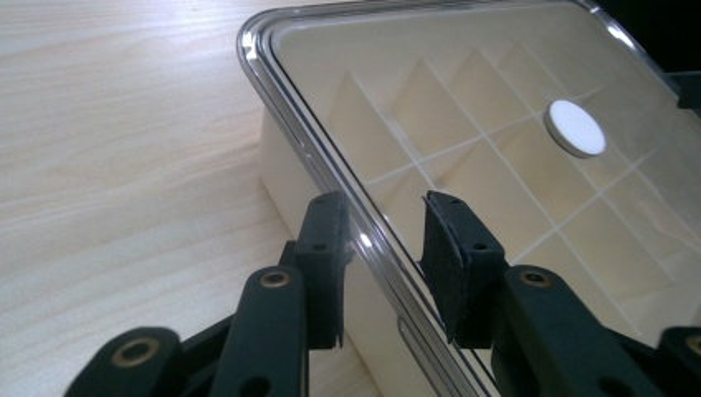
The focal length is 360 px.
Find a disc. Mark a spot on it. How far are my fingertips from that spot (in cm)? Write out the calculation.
Where the fingertips would meet: at (381, 222), depth ≈ 11.4 cm
Disc: at (576, 128), depth ≈ 23.9 cm
Ahead = object depth - fingertip depth = 23.9 - 11.4 = 12.5 cm
Right of the fingertips ≈ 14.2 cm
Down from the fingertips ≈ -5.5 cm
Straight-line distance = √(ahead² + right² + down²) = √(12.5² + 14.2² + (-5.5)²) = 19.7 cm
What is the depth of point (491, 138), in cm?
21.9
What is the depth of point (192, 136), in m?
0.196
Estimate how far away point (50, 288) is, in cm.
14.3
